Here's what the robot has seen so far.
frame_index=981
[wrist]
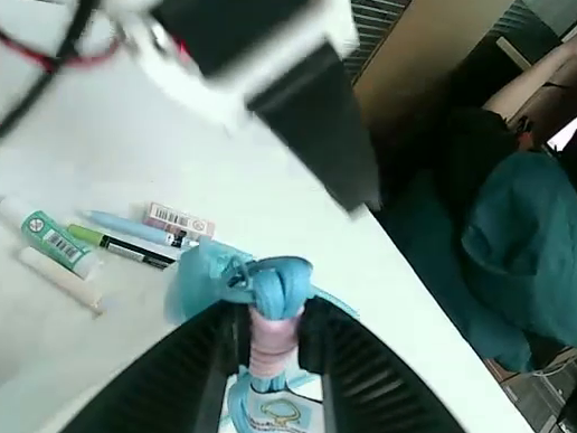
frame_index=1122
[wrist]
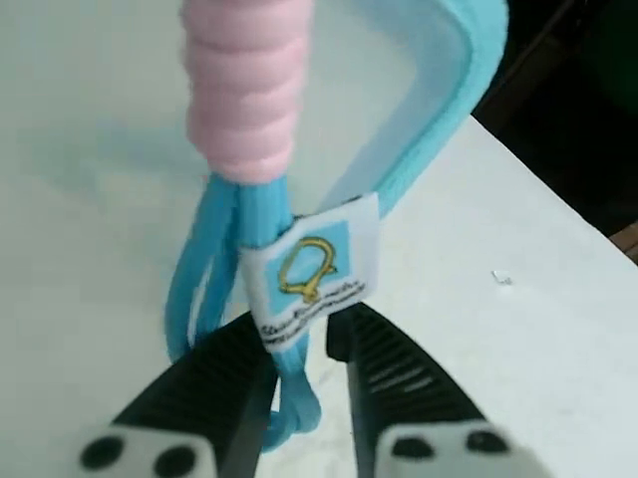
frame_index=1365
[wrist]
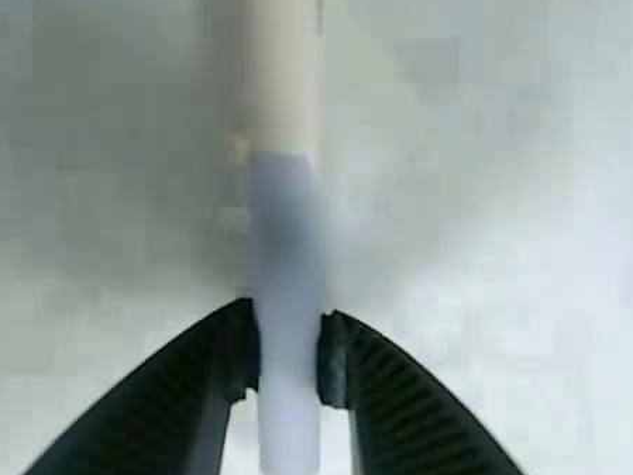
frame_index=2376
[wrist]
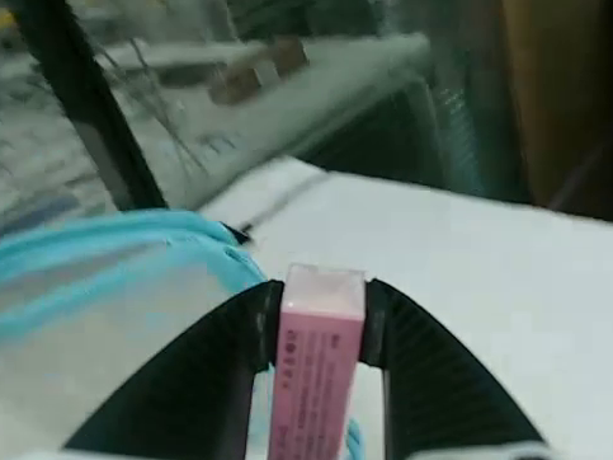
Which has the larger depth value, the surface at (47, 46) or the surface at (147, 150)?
the surface at (147, 150)
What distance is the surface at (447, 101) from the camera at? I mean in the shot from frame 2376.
It's roughly 1018 mm from the lens.
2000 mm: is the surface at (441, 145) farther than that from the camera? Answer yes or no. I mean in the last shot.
No.
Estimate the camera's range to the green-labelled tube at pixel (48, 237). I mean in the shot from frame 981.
About 367 mm.
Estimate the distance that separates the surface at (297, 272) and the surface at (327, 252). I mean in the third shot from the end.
About 8 mm apart.
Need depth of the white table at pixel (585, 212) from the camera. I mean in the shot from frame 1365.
Depth: 156 mm.
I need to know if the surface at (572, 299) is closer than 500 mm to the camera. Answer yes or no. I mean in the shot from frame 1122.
Yes.
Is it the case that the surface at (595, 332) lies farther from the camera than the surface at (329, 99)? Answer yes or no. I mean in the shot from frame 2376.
No.
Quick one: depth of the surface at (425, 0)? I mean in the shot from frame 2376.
Depth: 922 mm.
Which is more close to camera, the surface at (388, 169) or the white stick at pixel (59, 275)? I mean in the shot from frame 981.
Looks like the white stick at pixel (59, 275).
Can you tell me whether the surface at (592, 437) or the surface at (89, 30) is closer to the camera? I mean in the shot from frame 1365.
It's the surface at (89, 30).
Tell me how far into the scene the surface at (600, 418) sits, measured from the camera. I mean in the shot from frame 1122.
The depth is 289 mm.
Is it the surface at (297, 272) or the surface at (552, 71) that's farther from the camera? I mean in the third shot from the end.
The surface at (552, 71) is more distant.
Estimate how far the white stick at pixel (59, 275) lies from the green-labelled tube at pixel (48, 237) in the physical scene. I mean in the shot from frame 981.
It comes to 29 mm.
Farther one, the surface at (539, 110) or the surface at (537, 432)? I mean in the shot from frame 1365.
Looks like the surface at (537, 432).
